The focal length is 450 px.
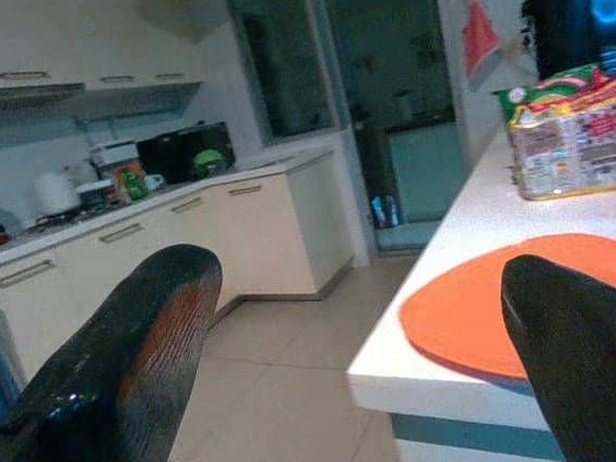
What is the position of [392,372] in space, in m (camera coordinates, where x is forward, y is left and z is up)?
(0.330, -0.064, -0.107)

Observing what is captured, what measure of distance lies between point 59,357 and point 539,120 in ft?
2.227

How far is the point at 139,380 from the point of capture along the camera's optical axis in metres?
0.064

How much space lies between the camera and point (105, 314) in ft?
0.232

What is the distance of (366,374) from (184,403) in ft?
0.900

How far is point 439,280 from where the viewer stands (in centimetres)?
43.5

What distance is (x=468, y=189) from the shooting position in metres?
0.807

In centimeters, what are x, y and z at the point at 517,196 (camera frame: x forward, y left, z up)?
(68.7, -33.3, 5.5)

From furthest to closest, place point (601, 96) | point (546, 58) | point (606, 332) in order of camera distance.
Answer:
point (546, 58) > point (601, 96) > point (606, 332)

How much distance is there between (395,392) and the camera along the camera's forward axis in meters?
0.327

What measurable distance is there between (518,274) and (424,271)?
0.417 metres

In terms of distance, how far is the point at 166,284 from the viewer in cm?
7.8

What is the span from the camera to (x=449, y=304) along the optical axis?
15.37 inches

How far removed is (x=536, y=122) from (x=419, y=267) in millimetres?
290

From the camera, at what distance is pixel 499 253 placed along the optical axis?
0.456 meters

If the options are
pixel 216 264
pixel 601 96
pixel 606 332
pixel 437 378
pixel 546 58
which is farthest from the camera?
pixel 546 58

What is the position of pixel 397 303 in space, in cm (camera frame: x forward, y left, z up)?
(44.3, -9.0, -7.3)

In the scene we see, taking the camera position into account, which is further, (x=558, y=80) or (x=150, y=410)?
(x=558, y=80)

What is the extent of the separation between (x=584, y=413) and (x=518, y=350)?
0.081ft

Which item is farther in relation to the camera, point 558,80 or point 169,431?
point 558,80

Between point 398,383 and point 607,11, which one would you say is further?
point 607,11

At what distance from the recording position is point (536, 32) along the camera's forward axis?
72.3 cm

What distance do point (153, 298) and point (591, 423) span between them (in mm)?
72
